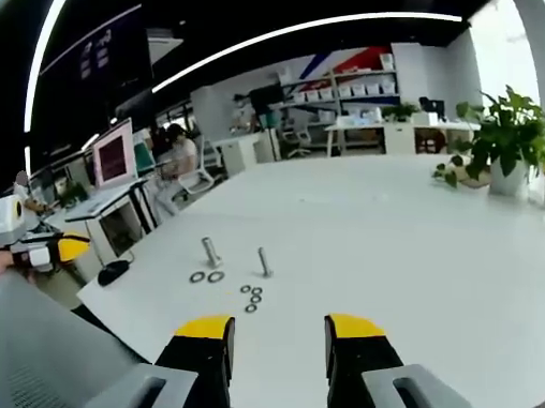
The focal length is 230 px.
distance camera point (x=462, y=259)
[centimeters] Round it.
31
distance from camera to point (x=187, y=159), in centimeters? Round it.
241
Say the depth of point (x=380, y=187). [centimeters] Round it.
68
